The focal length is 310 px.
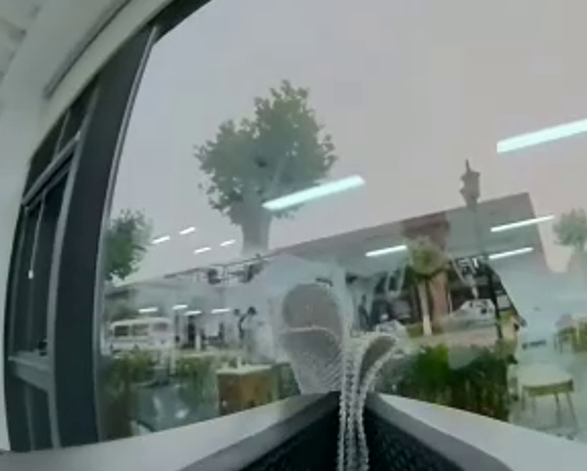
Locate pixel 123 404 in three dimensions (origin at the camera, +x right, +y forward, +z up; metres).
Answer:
(-0.545, 0.866, -0.512)

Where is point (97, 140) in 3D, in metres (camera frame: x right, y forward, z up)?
(-0.696, 1.011, 0.325)

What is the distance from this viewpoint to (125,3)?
109.0 cm

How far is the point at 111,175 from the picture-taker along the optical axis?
3.410 feet

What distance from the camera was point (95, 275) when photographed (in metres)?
0.930

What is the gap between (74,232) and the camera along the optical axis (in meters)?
0.899

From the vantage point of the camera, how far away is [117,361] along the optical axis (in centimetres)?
89.5

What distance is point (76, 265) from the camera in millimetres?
886

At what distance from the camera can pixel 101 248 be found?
961 millimetres

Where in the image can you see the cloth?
(346, 400)

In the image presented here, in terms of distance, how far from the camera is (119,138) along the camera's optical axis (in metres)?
1.086
